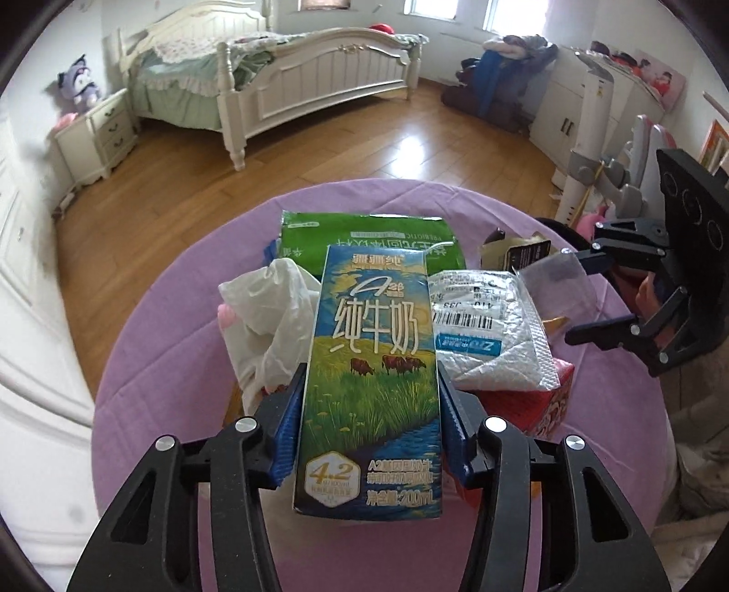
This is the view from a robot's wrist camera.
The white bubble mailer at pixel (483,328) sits 134 millimeters from the camera.
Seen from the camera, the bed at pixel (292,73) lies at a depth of 1104 millimeters.
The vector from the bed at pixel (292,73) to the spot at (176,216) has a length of 970 millimeters.
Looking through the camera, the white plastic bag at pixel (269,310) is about 144 millimeters away.
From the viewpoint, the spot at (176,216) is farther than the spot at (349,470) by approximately 970 millimeters.
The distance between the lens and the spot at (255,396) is 134 millimeters.
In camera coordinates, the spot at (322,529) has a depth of 128 millimeters.
